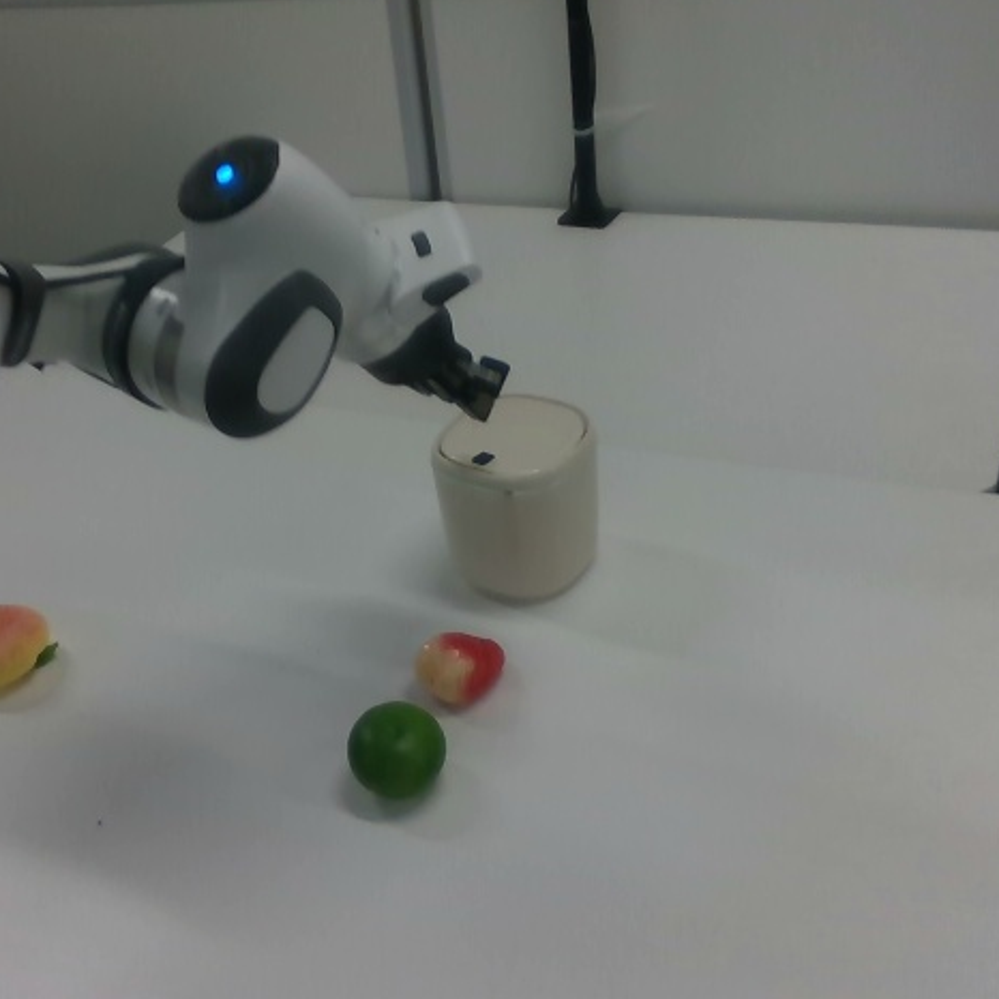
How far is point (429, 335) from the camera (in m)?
0.915
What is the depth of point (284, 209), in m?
0.766
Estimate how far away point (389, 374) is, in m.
0.928
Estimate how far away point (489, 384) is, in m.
0.958
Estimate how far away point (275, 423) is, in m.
0.810
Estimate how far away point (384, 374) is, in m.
0.929
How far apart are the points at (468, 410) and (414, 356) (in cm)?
13.6
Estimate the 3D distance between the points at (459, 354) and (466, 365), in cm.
1.1
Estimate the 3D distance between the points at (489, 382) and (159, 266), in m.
0.260
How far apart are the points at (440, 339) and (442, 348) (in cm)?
0.8
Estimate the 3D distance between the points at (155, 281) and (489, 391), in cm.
26.4
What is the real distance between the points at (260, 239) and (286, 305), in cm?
4.2
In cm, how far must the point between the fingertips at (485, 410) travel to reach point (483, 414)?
1.4
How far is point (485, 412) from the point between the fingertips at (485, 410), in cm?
2.1
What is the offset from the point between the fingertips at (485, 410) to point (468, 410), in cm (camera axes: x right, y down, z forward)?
-1.5, 0.1, -2.3
